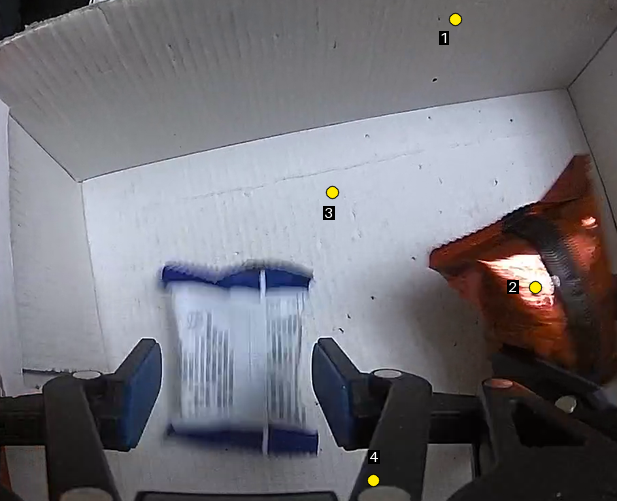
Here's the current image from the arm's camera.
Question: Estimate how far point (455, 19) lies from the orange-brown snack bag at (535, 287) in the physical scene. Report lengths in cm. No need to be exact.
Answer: Around 11 centimeters, point to point.

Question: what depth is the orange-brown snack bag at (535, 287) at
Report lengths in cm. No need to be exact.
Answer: I'd estimate 16 centimeters.

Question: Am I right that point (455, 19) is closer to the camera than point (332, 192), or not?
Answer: Yep.

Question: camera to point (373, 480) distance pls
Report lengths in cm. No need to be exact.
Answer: It's about 7 centimeters away.

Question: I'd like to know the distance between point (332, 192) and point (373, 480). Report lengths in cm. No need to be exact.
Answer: roughly 18 centimeters

